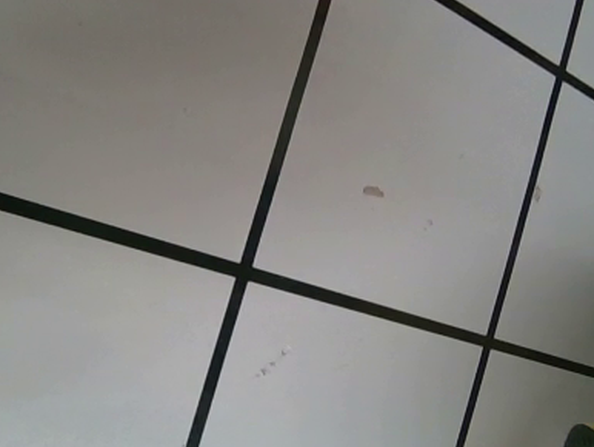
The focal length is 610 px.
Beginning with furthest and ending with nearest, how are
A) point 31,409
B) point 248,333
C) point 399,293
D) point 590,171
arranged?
point 590,171 → point 399,293 → point 248,333 → point 31,409

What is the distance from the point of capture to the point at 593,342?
9.70 inches

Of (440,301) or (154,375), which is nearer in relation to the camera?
(154,375)

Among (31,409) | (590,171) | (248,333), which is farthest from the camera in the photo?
(590,171)

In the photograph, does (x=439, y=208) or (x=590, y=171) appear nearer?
(x=439, y=208)

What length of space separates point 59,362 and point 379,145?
109 mm

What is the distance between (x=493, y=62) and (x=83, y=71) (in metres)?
0.135

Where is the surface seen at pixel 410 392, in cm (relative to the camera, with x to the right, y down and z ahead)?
(3.7, 5.5, 20.0)

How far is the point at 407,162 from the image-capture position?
19.3 centimetres

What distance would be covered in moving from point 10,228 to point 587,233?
20.5 cm

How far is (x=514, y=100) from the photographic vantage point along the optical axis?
8.45 inches

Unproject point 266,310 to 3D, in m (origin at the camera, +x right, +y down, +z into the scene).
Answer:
(-0.009, 0.025, 0.172)

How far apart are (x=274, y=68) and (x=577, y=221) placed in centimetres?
13.8

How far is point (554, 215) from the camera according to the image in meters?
0.229

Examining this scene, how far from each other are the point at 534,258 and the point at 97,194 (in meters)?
0.158

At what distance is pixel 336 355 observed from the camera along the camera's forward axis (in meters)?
0.185

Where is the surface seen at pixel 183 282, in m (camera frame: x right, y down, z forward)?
(-0.030, 0.016, 0.159)

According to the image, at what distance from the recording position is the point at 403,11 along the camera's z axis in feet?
0.618

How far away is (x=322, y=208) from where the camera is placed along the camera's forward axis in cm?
17.9

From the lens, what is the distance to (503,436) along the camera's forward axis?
0.738ft

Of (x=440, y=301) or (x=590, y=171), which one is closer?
(x=440, y=301)

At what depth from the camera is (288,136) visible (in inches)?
6.74

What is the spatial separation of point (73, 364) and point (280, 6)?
0.109m
